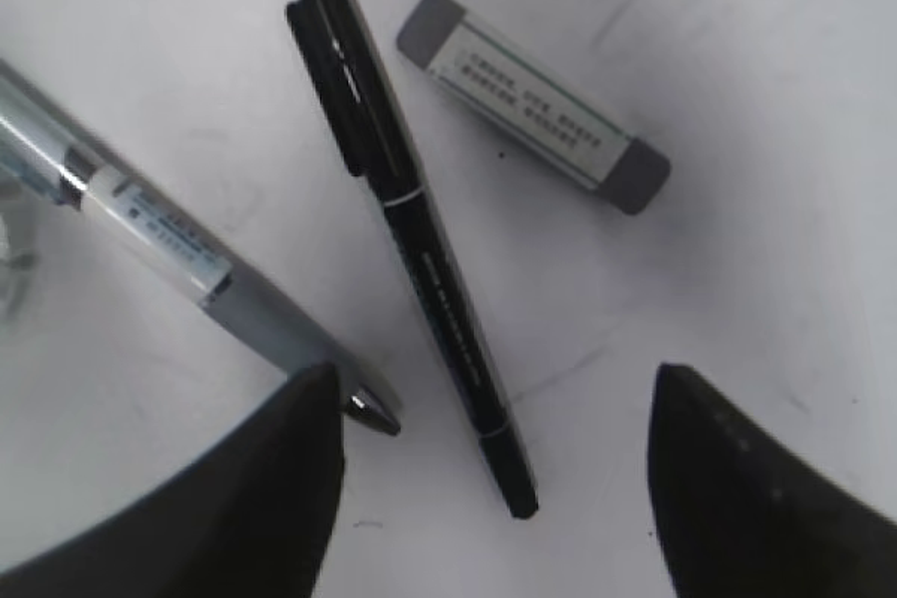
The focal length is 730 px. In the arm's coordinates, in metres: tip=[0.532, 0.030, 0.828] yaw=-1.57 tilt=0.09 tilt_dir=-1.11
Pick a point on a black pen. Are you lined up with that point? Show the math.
Black pen: pixel (410, 226)
Spot straight below the gripper: (470, 277)
Gap right in the image ~ -0.014 m
Gap up in the image ~ 0.016 m
Image right, in the arm's axes = (cos(yaw), sin(yaw)) = (cos(-1.57), sin(-1.57)) = (0.001, -1.000)
Image up, in the arm's axes = (-sin(yaw), cos(yaw)) = (1.000, 0.001)
Move = gap right * image right + gap up * image up = -0.014 * (0.001, -1.000) + 0.016 * (1.000, 0.001) = (0.016, 0.014) m
Target = tip + move = (0.532, 0.030) + (0.016, 0.014) = (0.548, 0.044) m
Distance to move = sqrt(0.016**2 + 0.014**2) = 0.021 m
Lined up (within 0.02 m)? 0.021 >= 0.02, so no
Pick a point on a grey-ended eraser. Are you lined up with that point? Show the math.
Grey-ended eraser: pixel (531, 103)
Spot straight below the gripper: (470, 277)
Gap right in the image ~ 0.012 m
Gap up in the image ~ 0.042 m
Image right, in the arm's axes = (cos(yaw), sin(yaw)) = (cos(-1.57), sin(-1.57)) = (0.001, -1.000)
Image up, in the arm's axes = (-sin(yaw), cos(yaw)) = (1.000, 0.001)
Move = gap right * image right + gap up * image up = 0.012 * (0.001, -1.000) + 0.042 * (1.000, 0.001) = (0.042, -0.012) m
Target = tip + move = (0.532, 0.030) + (0.042, -0.012) = (0.574, 0.018) m
Distance to move = sqrt(0.042**2 + (-0.012)**2) = 0.044 m
Lined up (within 0.02 m)? 0.044 >= 0.02, so no
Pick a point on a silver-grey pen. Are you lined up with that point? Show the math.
Silver-grey pen: pixel (180, 263)
Spot straight below the gripper: (470, 277)
Gap right in the image ~ -0.065 m
Gap up in the image ~ 0.007 m
Image right, in the arm's axes = (cos(yaw), sin(yaw)) = (cos(-1.57), sin(-1.57)) = (0.001, -1.000)
Image up, in the arm's axes = (-sin(yaw), cos(yaw)) = (1.000, 0.001)
Move = gap right * image right + gap up * image up = -0.065 * (0.001, -1.000) + 0.007 * (1.000, 0.001) = (0.007, 0.065) m
Target = tip + move = (0.532, 0.030) + (0.007, 0.065) = (0.539, 0.095) m
Distance to move = sqrt(0.007**2 + 0.065**2) = 0.065 m
Lined up (within 0.02 m)? 0.065 >= 0.02, so no
